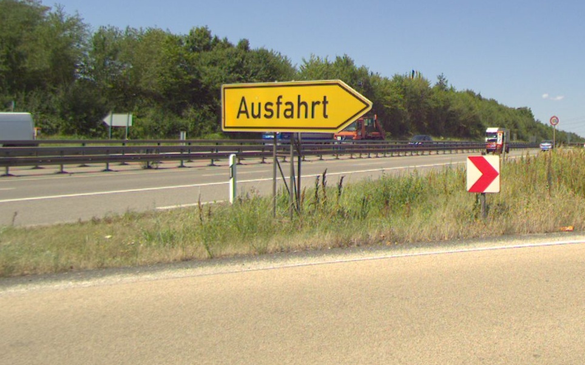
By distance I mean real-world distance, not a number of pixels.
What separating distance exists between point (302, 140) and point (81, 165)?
577 inches

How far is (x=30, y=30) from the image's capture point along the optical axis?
7105 cm

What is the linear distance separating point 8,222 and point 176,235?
2.34m

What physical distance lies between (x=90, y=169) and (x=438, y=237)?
19.9 metres

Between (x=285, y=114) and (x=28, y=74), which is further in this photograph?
(x=28, y=74)

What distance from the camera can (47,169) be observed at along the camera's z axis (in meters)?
23.6

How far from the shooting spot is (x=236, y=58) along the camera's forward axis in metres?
72.5

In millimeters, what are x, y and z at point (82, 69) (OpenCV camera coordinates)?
(-22989, -12245, 69863)

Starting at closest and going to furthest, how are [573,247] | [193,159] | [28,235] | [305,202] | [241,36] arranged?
[573,247] → [28,235] → [305,202] → [193,159] → [241,36]

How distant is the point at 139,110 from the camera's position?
6834cm

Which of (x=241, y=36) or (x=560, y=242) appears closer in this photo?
(x=560, y=242)

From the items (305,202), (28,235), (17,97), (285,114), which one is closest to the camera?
(28,235)

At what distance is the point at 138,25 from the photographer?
2908 inches

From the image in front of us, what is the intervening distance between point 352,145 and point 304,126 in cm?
3267

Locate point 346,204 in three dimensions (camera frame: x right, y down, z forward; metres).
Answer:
(1.06, 0.39, 11.42)

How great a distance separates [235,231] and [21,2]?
240ft

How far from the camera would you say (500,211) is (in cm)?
796

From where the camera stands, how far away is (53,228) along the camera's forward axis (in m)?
9.21

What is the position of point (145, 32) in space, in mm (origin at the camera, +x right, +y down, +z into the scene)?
(-16807, -16929, 71914)

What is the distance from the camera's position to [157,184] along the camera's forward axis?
52.9 feet

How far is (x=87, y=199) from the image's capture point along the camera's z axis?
12675 millimetres

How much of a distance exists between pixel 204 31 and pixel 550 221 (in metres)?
71.2

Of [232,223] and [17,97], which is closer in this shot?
[232,223]
